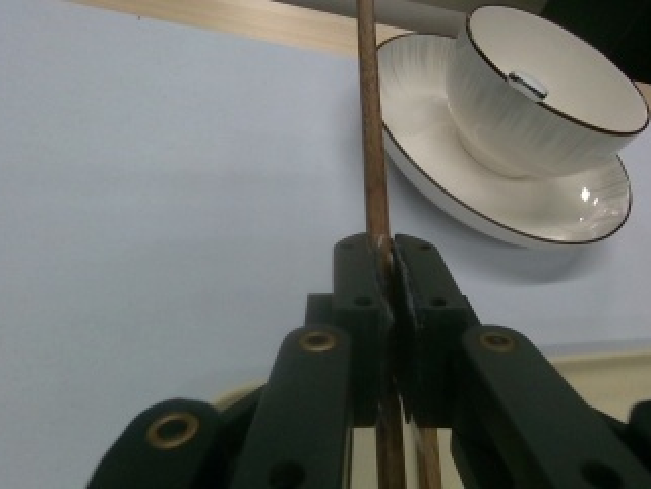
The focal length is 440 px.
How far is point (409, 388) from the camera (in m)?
0.079
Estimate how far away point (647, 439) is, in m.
0.053
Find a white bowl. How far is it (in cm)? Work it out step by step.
Position in the image: (566, 137)
Opposite edges: (453, 54), (617, 152)
Apparent size = sqrt((617 - 453)^2 + (152 - 54)^2) = 191 px
Physical size: about 9.9 cm
Distance = focal length * physical size / apparent size = 440 * 9.9 / 191 = 22.8 cm
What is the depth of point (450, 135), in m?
0.282
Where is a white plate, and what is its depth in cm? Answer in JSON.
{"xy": [566, 210], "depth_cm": 26.8}
